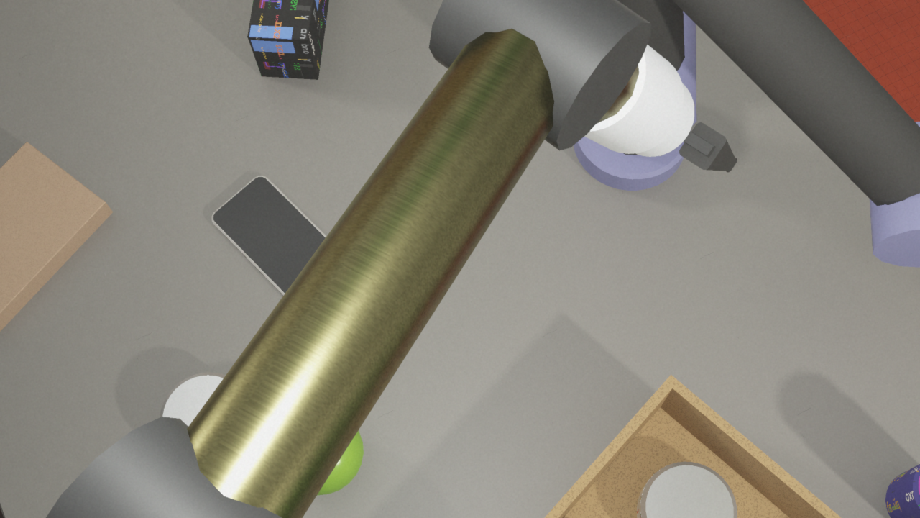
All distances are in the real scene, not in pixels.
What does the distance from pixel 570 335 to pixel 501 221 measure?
13.7 centimetres

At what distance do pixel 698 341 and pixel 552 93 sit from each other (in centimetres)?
59.0

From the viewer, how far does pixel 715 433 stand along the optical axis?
3.294 ft

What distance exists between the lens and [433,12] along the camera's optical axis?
1.228 meters

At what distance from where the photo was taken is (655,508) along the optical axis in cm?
99.8

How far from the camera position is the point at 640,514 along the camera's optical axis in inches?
39.59

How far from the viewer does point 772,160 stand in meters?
1.158

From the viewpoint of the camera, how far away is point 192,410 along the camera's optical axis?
40.92 inches

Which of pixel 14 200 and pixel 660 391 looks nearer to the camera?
pixel 660 391

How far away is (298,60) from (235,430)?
77.3 centimetres

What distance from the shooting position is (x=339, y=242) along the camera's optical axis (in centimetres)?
49.5

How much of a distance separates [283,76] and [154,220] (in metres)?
0.203

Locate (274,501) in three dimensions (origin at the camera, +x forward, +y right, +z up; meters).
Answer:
(0.441, -0.072, -0.094)

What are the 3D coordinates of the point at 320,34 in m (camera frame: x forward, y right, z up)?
(1.193, -0.147, 0.235)

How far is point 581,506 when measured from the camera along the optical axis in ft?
3.393

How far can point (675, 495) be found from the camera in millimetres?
1002

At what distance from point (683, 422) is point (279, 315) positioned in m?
0.647

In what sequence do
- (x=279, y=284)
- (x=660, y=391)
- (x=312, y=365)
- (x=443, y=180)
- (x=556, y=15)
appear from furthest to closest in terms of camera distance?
(x=279, y=284) → (x=660, y=391) → (x=556, y=15) → (x=443, y=180) → (x=312, y=365)

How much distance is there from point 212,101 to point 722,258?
1.806ft

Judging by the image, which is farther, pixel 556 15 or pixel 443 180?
pixel 556 15

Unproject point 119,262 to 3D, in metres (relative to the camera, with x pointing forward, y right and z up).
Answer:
(1.130, -0.339, -0.004)

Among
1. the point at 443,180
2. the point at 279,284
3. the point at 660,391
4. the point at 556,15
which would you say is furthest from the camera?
the point at 279,284
